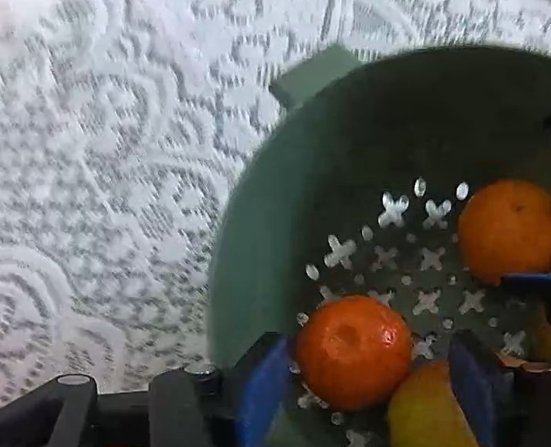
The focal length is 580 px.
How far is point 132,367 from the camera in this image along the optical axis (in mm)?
241

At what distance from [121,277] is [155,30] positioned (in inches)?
5.80

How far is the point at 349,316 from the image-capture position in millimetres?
207

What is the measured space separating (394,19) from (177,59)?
0.12m

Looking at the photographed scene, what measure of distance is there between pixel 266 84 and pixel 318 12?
60mm

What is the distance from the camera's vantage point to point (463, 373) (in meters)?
0.13

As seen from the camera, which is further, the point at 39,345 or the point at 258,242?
the point at 39,345

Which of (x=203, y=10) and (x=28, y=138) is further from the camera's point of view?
(x=203, y=10)

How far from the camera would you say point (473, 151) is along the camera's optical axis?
0.791 ft

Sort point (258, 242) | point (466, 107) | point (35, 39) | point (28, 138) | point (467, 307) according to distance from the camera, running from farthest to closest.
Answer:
point (35, 39), point (28, 138), point (467, 307), point (466, 107), point (258, 242)

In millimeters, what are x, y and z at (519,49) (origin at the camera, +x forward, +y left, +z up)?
(199, -91, 67)

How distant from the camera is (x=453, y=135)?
0.23 metres

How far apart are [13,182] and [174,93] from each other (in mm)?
98

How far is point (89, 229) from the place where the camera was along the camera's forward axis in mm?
269

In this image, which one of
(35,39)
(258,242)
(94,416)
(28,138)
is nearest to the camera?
(94,416)

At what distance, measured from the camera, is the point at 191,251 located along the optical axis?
10.30 inches

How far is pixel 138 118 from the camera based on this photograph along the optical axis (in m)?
0.29

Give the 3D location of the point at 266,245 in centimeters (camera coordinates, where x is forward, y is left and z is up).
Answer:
(20.1, 0.3, -0.8)

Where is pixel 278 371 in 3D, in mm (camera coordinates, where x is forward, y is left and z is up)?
(140, 0, -36)

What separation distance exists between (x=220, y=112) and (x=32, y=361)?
15.3cm

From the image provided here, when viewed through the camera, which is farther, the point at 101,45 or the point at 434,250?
the point at 101,45

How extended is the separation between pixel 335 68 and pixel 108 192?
13.7 centimetres

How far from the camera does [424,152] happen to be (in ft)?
0.79
